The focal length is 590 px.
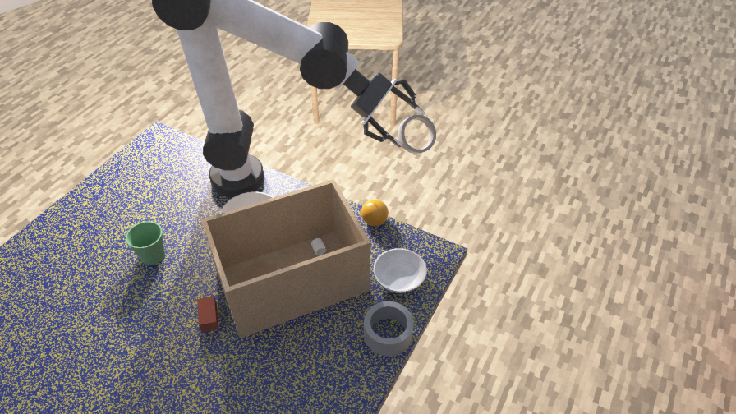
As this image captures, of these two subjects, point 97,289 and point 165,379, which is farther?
point 97,289

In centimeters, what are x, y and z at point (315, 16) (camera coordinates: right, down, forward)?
(-24.1, -88.0, 275.3)

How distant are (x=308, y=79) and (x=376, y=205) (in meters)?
0.335

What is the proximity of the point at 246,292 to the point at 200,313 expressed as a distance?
0.170 metres

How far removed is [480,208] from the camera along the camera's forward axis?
2.566 metres

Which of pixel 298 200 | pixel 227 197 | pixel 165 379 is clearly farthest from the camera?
pixel 227 197

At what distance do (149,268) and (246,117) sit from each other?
16.91 inches

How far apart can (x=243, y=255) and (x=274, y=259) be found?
0.072 metres

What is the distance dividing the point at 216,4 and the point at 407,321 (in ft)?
2.440

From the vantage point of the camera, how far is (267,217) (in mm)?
1311

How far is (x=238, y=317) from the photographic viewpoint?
47.03 inches

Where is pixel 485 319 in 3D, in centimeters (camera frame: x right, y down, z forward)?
(43.4, 41.3, 219.1)

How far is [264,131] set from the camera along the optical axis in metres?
2.905

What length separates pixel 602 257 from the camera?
2.387 metres

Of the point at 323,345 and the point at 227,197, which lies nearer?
the point at 323,345

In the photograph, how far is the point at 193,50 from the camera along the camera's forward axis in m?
1.235

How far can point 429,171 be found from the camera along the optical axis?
8.927 feet

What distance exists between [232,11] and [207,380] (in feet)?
2.429

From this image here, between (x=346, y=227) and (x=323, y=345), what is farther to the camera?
(x=346, y=227)

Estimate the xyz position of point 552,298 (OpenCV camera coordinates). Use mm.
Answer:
(699, 347, 2253)

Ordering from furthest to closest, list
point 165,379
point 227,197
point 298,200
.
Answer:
1. point 227,197
2. point 298,200
3. point 165,379

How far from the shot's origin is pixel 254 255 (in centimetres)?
138.2

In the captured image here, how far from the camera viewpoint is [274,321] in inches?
49.53
